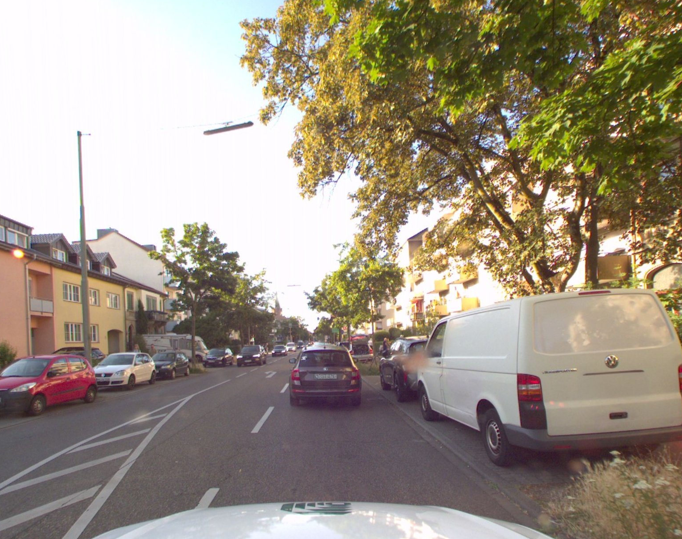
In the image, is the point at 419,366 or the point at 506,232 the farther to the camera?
the point at 506,232

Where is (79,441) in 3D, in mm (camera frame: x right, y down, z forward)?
(-4423, 2841, 6586)

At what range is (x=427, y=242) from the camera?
15.9 metres

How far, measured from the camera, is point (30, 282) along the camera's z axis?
1126 inches

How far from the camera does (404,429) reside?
23.9 ft

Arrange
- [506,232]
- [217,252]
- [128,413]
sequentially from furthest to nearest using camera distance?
[217,252]
[506,232]
[128,413]

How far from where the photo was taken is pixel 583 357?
14.8ft

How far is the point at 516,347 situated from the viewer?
4.64m

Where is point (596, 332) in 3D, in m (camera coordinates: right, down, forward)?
(2.64, 0.67, 4.63)

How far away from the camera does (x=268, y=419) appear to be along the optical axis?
8174mm

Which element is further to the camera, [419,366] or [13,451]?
[419,366]

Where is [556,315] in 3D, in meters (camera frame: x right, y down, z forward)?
(2.26, 0.51, 4.72)

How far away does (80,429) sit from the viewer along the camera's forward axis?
7.79m

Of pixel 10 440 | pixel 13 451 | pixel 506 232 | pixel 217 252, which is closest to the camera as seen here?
pixel 13 451

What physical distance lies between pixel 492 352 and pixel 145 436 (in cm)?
572

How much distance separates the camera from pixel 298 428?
24.1 feet

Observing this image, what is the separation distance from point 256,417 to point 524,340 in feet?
19.0

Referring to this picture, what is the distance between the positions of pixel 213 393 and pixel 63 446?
267 inches

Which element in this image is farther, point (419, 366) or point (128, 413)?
point (128, 413)

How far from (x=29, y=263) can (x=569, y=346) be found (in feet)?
106

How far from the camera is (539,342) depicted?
4.62 m

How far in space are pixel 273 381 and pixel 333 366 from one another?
783 cm

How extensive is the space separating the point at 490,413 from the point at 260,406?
6.26m
